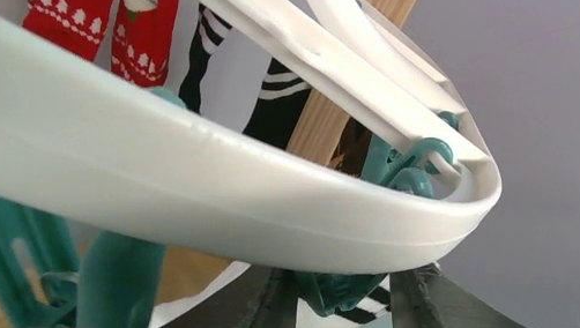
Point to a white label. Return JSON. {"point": null}
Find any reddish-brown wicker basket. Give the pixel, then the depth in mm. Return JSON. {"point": null, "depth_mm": null}
